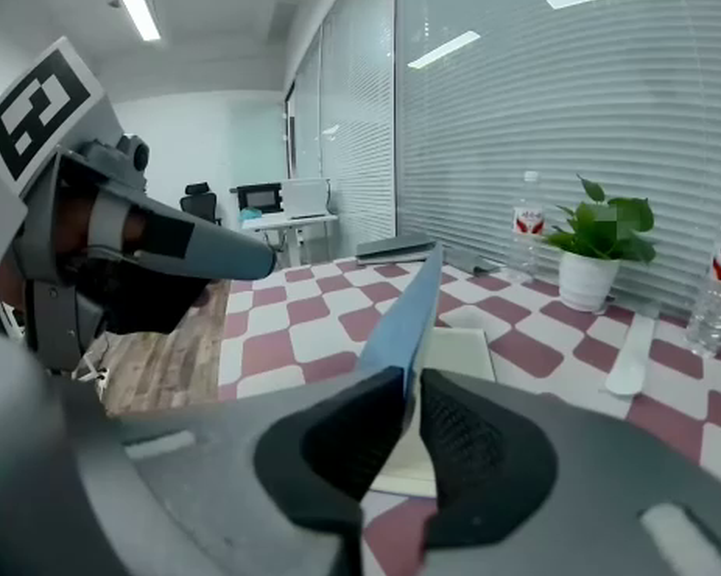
What is the depth value of the page @ (457, 358)? Answer in a sentence.
=> It's about 25.2cm away.
What is the depth value of the point at (343, 190)? Answer in a sentence.
=> It's about 144.7cm away.
What is the depth value of the point at (626, 229)? Answer in a sentence.
=> It's about 20.7cm away.
What is the depth value of the point at (390, 129)? Answer in a sentence.
=> It's about 83.9cm away.
